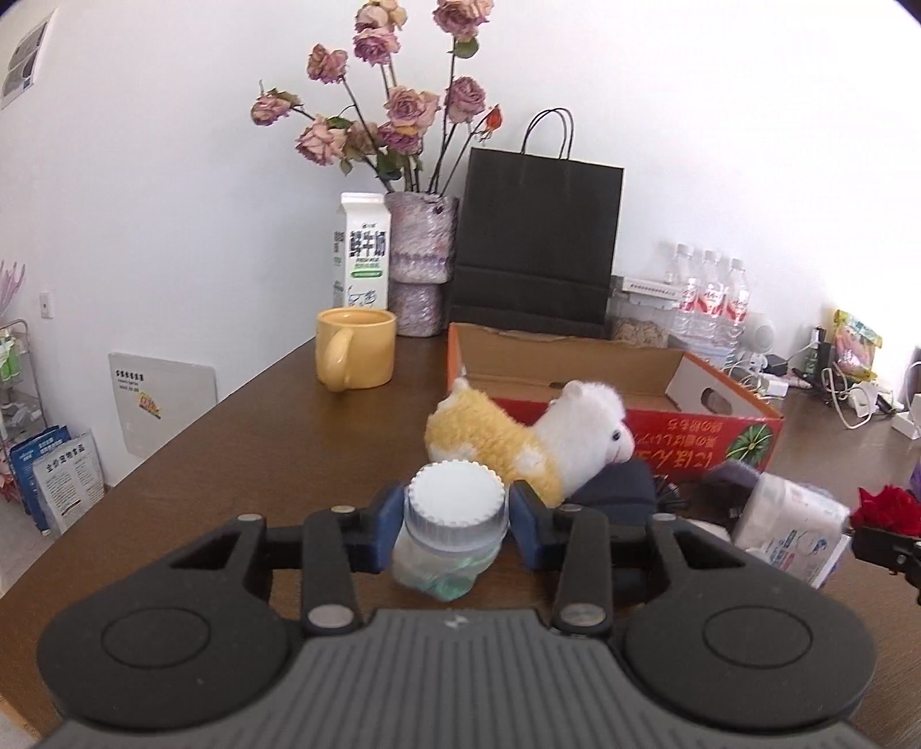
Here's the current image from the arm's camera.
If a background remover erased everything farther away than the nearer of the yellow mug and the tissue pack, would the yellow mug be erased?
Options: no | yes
yes
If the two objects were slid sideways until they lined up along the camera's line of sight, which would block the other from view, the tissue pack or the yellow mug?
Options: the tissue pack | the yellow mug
the tissue pack
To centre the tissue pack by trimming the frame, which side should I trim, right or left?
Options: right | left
left
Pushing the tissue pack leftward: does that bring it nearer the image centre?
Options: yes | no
yes
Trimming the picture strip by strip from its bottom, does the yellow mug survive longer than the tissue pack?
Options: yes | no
yes
